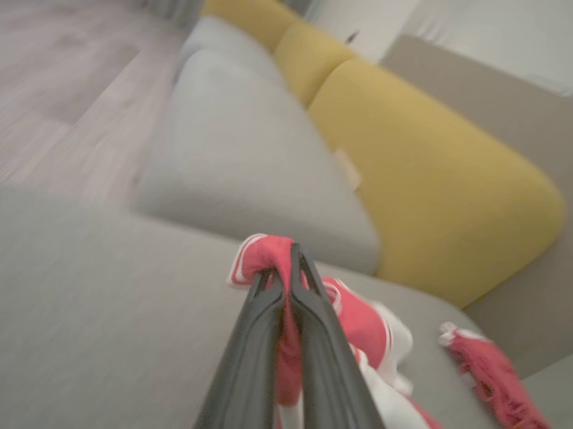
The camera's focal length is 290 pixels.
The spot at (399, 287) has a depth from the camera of 57.4 cm.
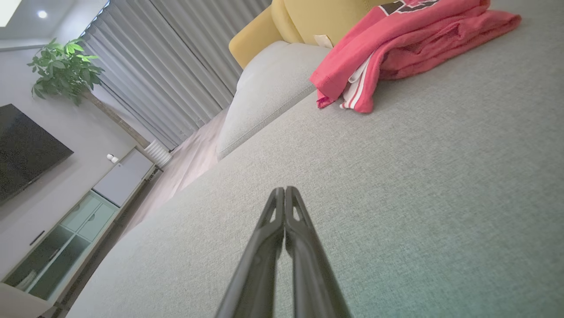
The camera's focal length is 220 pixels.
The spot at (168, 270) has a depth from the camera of 28.7 cm.
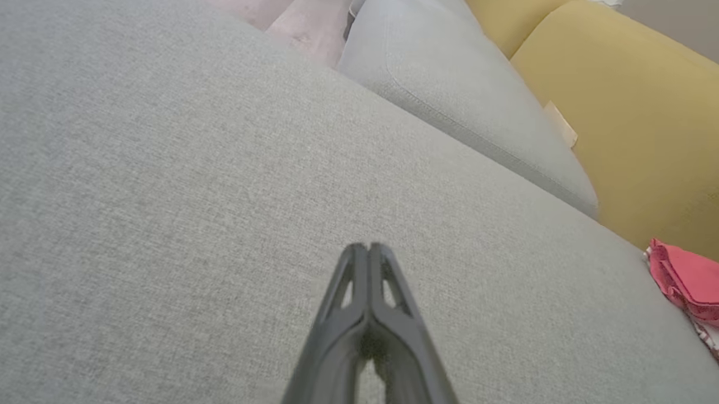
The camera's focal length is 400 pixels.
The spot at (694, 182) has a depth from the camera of 71.7 cm.
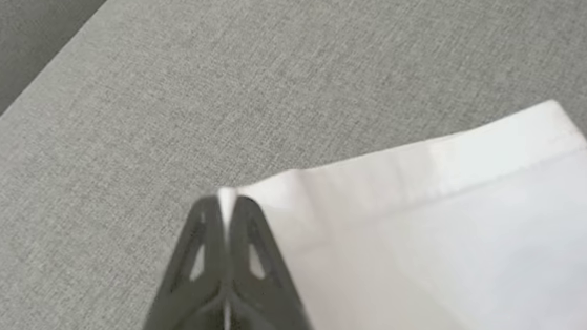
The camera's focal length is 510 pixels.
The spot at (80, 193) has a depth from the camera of 18.6 cm.
